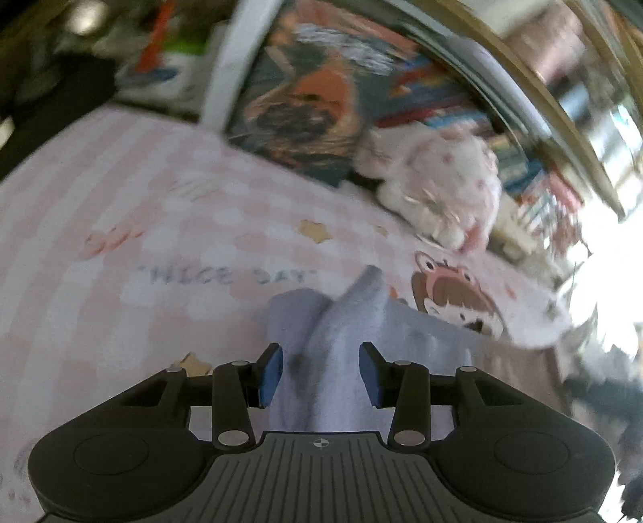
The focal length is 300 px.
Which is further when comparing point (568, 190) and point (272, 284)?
point (568, 190)

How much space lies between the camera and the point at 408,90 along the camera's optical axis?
414mm

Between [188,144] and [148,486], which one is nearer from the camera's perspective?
[148,486]

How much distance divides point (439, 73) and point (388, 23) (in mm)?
120

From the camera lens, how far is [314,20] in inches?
10.76

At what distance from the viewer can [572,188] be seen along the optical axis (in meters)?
0.533

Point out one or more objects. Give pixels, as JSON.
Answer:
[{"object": "soft knit garment", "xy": [342, 322]}]

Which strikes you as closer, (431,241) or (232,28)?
(232,28)

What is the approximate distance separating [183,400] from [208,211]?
8.86 inches

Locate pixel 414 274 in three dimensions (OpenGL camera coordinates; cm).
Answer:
(11.2, 0.4, -35.7)

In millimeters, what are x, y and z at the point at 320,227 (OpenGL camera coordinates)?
(-2, 56, -329)

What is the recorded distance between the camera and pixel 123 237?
204 millimetres

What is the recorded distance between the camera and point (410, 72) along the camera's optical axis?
15.52 inches

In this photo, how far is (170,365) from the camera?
16.6 centimetres

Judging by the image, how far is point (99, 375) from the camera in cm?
13.7

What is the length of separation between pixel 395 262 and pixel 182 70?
43.0cm

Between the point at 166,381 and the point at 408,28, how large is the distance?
501 millimetres

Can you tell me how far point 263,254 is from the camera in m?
0.265
